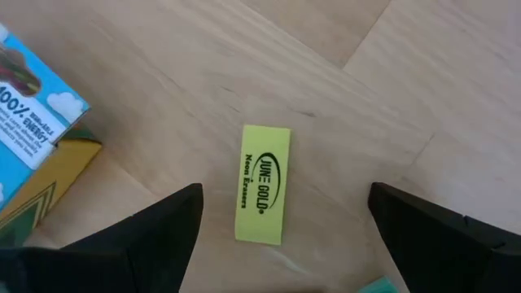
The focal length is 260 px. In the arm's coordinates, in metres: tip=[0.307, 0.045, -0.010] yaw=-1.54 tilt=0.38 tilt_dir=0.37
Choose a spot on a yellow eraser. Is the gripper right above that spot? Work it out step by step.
Yellow eraser: pixel (264, 183)
Where the gripper would land: (286, 193)
Offset right in the image ≈ -0.009 m
Offset up in the image ≈ 0.004 m
Image right, in the arm's axes = (cos(yaw), sin(yaw)) = (cos(-1.54), sin(-1.54)) = (0.031, -1.000)
Image up, in the arm's axes = (-sin(yaw), cos(yaw)) = (1.000, 0.031)
Move = offset right · image right + offset up · image up = -0.009 · (0.031, -1.000) + 0.004 · (1.000, 0.031) = (0.004, 0.009) m
Goal = tip + move = (0.307, 0.045) + (0.004, 0.009) = (0.311, 0.054) m
Length of the move = √(0.004² + 0.009²) = 0.010 m
Lined up (within 0.02 m)? 0.010 < 0.02, so yes
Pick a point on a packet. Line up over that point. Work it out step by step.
Packet: pixel (33, 139)
Where the gripper would land: (286, 193)
Offset right in the image ≈ -0.091 m
Offset up in the image ≈ 0.022 m
Image right, in the arm's axes = (cos(yaw), sin(yaw)) = (cos(-1.54), sin(-1.54)) = (0.031, -1.000)
Image up, in the arm's axes = (-sin(yaw), cos(yaw)) = (1.000, 0.031)
Move = offset right · image right + offset up · image up = -0.091 · (0.031, -1.000) + 0.022 · (1.000, 0.031) = (0.019, 0.092) m
Goal = tip + move = (0.307, 0.045) + (0.019, 0.092) = (0.326, 0.137) m
Length of the move = √(0.019² + 0.092²) = 0.094 m
Lined up before the move (within 0.02 m)? 0.094 ≥ 0.02, so no
